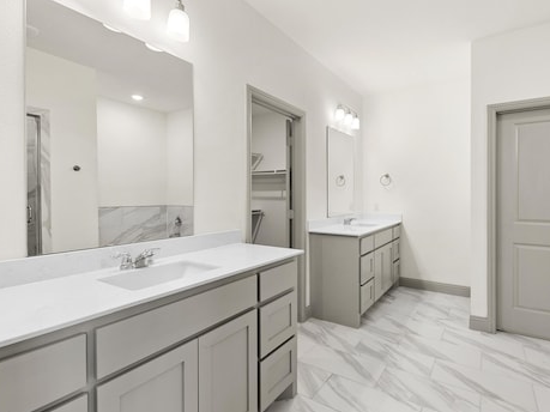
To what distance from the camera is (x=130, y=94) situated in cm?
168

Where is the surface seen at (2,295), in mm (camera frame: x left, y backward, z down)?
(916, -1177, 303)

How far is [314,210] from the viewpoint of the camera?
10.1 ft

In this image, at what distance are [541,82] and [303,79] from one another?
2.04 m

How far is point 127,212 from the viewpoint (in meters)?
1.67

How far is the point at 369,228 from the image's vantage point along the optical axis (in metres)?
3.24

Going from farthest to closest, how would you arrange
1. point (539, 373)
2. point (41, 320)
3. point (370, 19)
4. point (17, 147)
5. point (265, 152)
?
point (265, 152), point (370, 19), point (539, 373), point (17, 147), point (41, 320)

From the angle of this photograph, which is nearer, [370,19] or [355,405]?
[355,405]

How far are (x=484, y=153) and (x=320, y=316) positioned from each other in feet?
7.08

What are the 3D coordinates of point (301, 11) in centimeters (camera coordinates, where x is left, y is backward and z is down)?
(-22, -231, -154)

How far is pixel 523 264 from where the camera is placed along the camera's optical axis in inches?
94.6

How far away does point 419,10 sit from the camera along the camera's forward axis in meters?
2.16

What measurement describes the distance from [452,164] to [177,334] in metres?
3.49

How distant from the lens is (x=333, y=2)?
217 centimetres

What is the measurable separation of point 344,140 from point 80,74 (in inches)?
109

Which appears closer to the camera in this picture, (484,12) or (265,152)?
(484,12)

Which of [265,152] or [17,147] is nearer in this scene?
[17,147]

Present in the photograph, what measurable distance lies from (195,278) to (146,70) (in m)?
1.16

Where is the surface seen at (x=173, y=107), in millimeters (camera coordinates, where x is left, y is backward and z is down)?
(576, -1840, -583)

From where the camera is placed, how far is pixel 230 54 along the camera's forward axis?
6.97 ft

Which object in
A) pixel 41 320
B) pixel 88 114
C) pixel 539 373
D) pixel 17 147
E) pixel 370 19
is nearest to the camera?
pixel 41 320

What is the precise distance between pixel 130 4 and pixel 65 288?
1288 millimetres

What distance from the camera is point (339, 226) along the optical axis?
3296 mm
